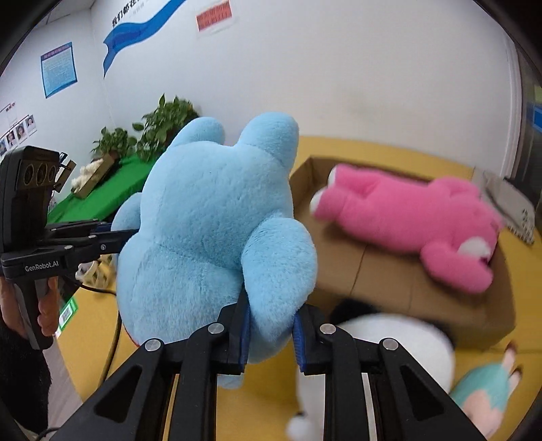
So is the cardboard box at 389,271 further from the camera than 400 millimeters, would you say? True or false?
False.

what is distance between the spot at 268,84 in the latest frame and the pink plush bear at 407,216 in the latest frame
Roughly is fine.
About 879 millimeters.

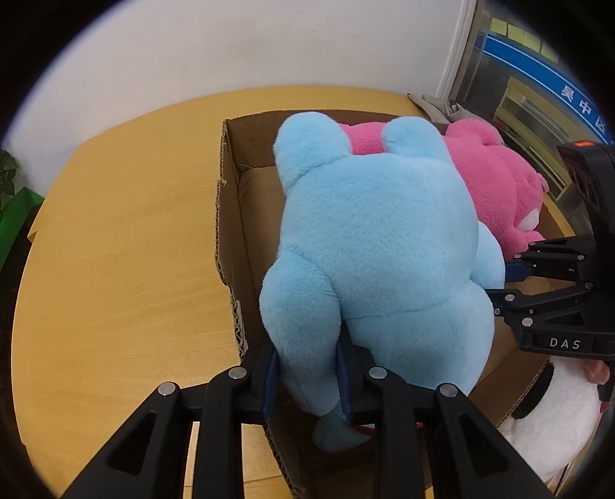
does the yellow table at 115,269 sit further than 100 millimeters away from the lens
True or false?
True.

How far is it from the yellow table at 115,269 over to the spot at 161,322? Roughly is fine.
About 98 millimeters.

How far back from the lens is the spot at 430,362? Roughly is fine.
About 95 millimeters.

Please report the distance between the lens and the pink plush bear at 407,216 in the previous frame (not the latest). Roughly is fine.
About 272 millimeters.

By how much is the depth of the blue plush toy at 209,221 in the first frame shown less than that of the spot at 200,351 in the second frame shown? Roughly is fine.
74 millimeters.

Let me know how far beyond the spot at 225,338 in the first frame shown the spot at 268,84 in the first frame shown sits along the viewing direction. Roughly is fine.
About 725 millimeters.

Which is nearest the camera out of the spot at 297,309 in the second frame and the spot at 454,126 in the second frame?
The spot at 297,309 in the second frame.

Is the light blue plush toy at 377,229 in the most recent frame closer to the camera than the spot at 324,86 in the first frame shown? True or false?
True.

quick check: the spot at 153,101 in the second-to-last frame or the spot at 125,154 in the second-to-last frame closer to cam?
The spot at 153,101 in the second-to-last frame.

